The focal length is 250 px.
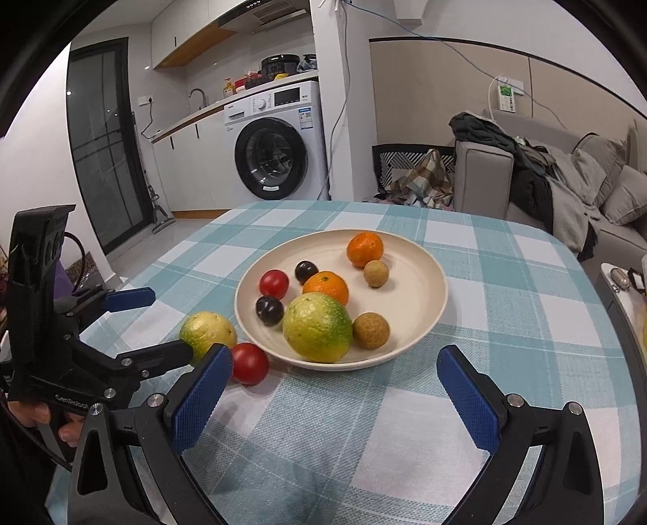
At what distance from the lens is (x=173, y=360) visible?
0.433 feet

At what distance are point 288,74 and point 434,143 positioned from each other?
3.253ft

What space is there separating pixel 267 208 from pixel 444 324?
0.420 meters

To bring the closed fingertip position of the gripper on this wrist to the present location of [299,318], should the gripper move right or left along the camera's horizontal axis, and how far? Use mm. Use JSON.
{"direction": "left", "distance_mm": 24}

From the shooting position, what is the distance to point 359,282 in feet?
0.841

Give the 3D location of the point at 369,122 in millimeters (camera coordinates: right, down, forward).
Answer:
(205, -942, 1256)

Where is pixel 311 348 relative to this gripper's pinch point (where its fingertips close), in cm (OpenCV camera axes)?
(-1.6, 0.9, 2.9)

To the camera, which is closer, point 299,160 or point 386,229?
point 386,229

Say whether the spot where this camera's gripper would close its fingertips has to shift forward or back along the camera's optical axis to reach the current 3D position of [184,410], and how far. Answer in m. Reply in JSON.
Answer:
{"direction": "back", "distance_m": 0.067}

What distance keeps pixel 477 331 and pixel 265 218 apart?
40.0cm

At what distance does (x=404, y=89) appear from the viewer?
3.833 feet

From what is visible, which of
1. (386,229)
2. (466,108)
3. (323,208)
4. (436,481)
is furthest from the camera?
(466,108)

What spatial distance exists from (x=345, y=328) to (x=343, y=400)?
51 mm

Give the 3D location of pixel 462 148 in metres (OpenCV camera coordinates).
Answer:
(0.467, -0.481, 0.727)

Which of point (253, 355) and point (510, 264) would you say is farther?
point (510, 264)

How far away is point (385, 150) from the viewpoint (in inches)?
55.42

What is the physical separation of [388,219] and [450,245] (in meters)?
0.118

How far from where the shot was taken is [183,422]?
60 mm

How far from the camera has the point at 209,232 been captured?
43.3 centimetres

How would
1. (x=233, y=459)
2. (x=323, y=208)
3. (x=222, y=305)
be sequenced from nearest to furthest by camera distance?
(x=233, y=459) → (x=222, y=305) → (x=323, y=208)

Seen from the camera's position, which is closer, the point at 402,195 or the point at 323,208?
the point at 323,208

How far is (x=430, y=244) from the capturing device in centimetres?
31.4

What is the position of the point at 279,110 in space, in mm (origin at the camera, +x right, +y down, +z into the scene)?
(-280, -851, 1012)

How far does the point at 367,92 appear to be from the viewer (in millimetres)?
1147

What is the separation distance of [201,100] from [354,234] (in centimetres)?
257.6

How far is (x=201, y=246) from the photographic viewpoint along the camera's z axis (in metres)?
0.385

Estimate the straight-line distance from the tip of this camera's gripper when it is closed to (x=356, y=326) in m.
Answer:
0.052
